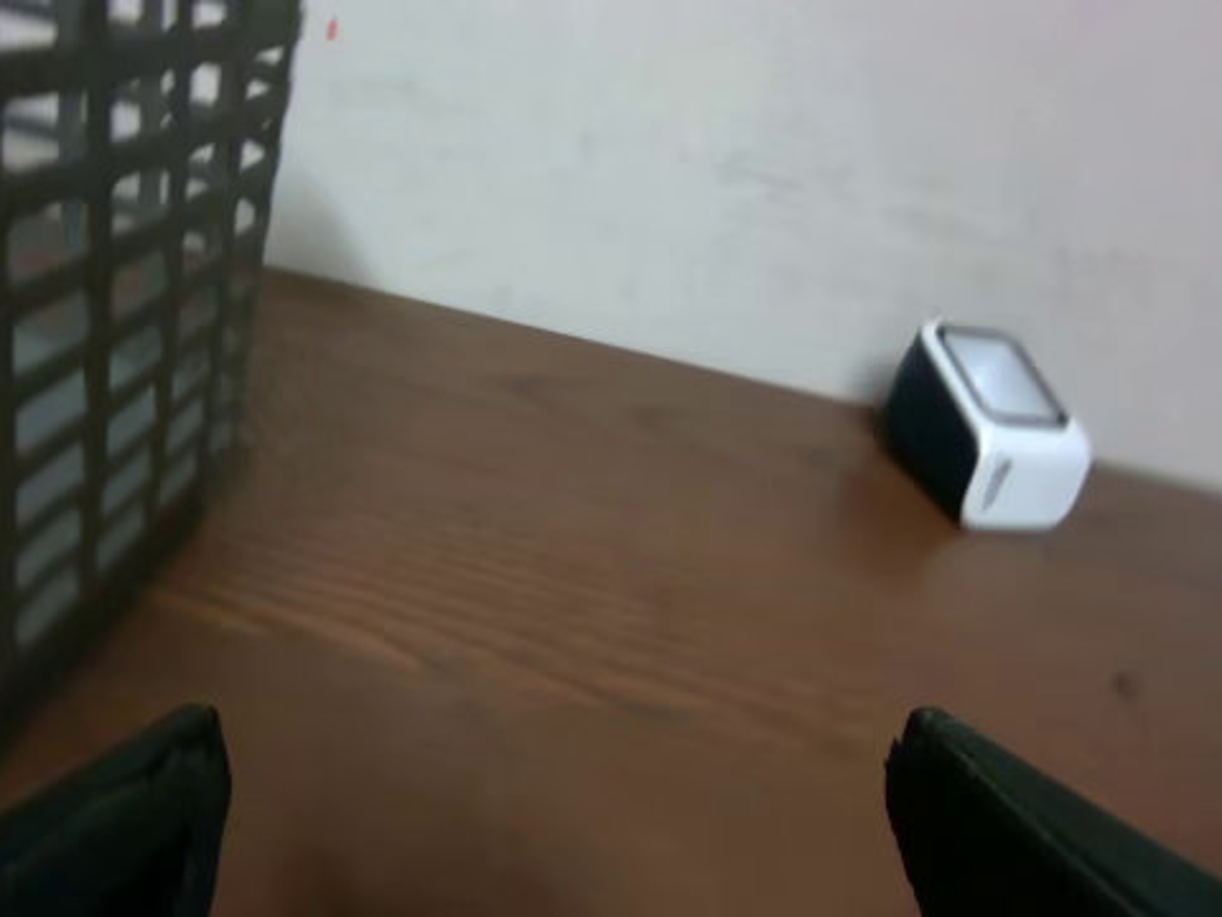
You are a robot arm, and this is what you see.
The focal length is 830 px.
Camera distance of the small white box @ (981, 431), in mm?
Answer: 478
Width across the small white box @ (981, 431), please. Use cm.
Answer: 13.7
